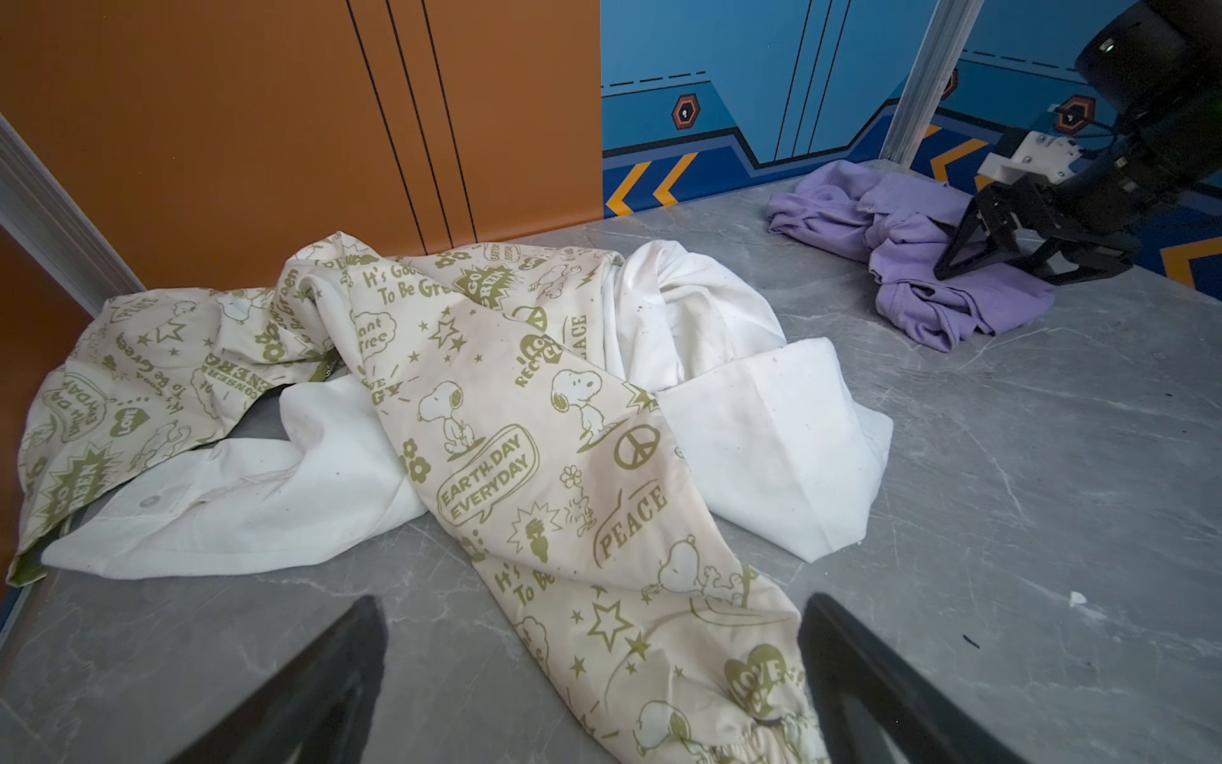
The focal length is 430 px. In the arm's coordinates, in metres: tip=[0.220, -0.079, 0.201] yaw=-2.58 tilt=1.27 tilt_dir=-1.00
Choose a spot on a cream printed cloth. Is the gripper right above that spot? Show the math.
Cream printed cloth: at (545, 465)
Where the gripper would land: (603, 758)
Gap right in the image ~ -0.035 m
Gap up in the image ~ 0.131 m
Image right, in the arm's axes = (cos(yaw), sin(yaw)) = (cos(-2.58), sin(-2.58)) = (-0.846, -0.533)
Image up, in the arm's axes = (-sin(yaw), cos(yaw)) = (0.533, -0.846)
Move = gap right * image right + gap up * image up = -0.035 * (-0.846, -0.533) + 0.131 * (0.533, -0.846) = (0.099, -0.092) m
New position = tip + move = (0.220, -0.079) + (0.099, -0.092) = (0.319, -0.171) m
Length of the move = sqrt(0.099**2 + (-0.092)**2) = 0.135 m
Lined up (within 0.02 m)? 0.135 >= 0.02, so no
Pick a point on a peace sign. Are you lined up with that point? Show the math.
Peace sign: at (638, 441)
Where the gripper would land: (603, 758)
Gap right in the image ~ 0.024 m
Gap up in the image ~ 0.124 m
Image right, in the arm's axes = (cos(yaw), sin(yaw)) = (cos(-2.58), sin(-2.58)) = (-0.846, -0.533)
Image up, in the arm's axes = (-sin(yaw), cos(yaw)) = (0.533, -0.846)
Move = gap right * image right + gap up * image up = 0.024 * (-0.846, -0.533) + 0.124 * (0.533, -0.846) = (0.046, -0.118) m
New position = tip + move = (0.220, -0.079) + (0.046, -0.118) = (0.266, -0.197) m
Length of the move = sqrt(0.046**2 + (-0.118)**2) = 0.127 m
Lined up (within 0.02 m)? 0.127 >= 0.02, so no
